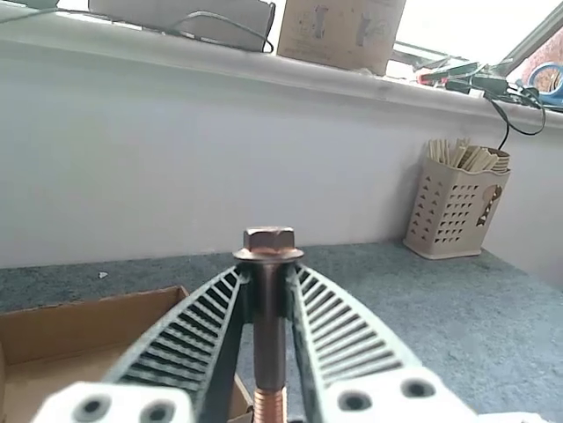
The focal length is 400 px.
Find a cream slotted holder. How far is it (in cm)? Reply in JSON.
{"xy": [456, 207], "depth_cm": 64.1}
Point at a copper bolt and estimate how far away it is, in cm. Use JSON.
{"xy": [268, 326], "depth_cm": 11.2}
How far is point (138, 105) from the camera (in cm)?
42.6
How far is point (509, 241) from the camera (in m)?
0.842
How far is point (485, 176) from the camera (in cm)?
64.0
